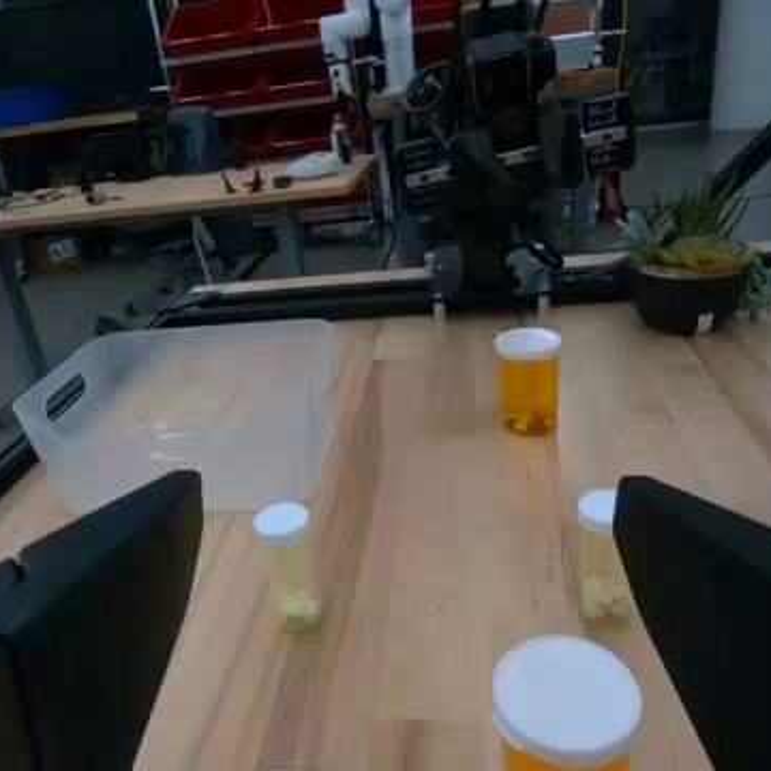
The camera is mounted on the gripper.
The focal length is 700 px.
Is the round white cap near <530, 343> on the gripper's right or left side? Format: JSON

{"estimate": "right"}

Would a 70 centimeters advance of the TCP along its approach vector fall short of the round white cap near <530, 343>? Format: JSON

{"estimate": false}

